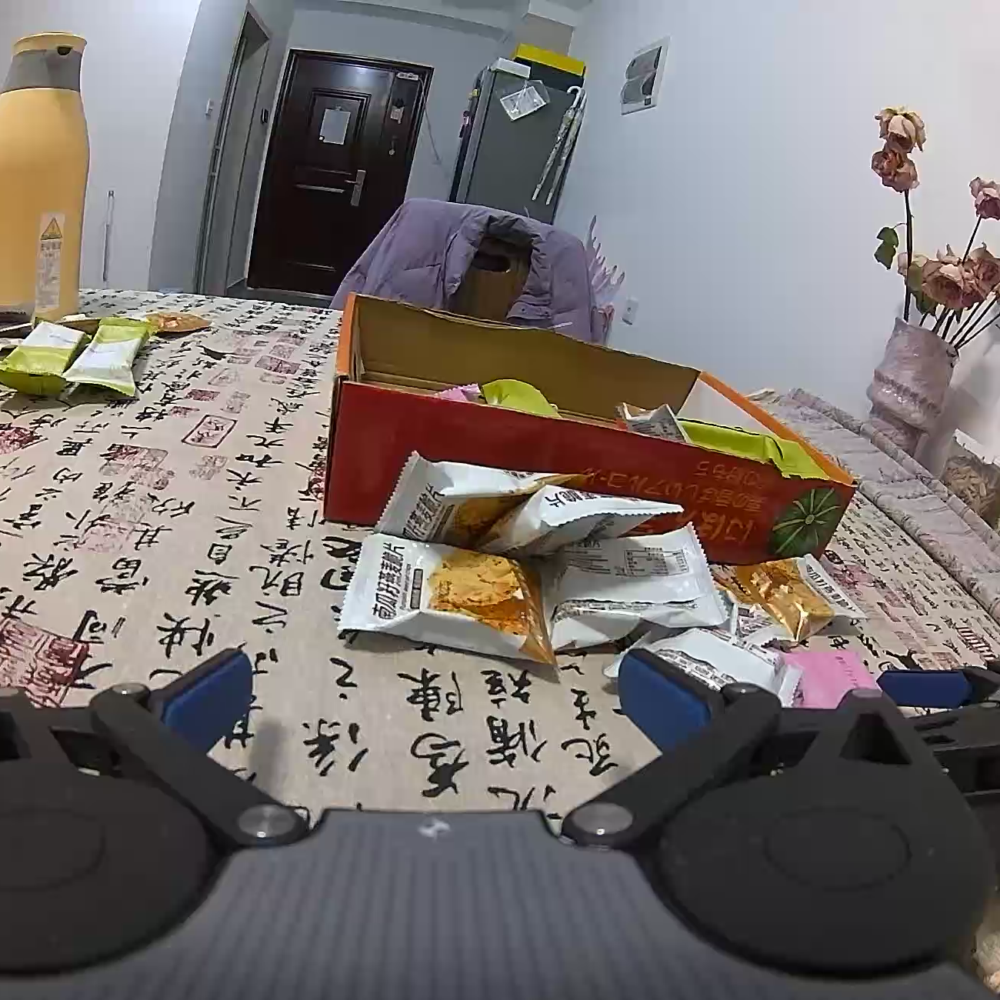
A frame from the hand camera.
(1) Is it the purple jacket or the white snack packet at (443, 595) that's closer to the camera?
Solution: the white snack packet
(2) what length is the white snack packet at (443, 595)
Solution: 76 mm
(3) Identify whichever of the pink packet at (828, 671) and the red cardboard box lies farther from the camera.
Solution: the red cardboard box
